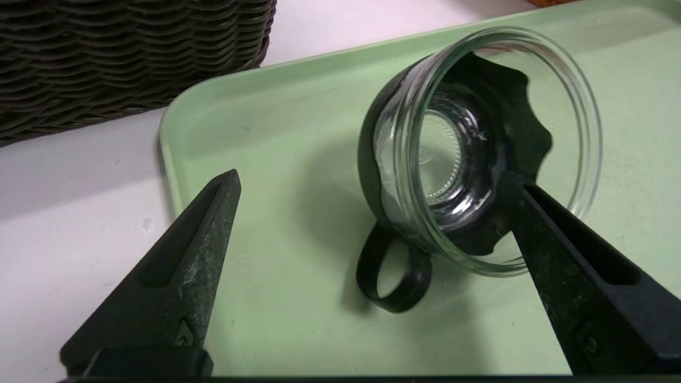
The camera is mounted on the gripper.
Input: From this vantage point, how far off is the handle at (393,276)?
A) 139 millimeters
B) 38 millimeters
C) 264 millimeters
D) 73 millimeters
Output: A
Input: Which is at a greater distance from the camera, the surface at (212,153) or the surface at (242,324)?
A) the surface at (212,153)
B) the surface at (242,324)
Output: A
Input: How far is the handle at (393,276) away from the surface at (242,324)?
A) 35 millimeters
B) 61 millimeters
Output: B
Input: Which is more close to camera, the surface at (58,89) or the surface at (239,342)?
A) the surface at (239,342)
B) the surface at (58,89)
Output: A
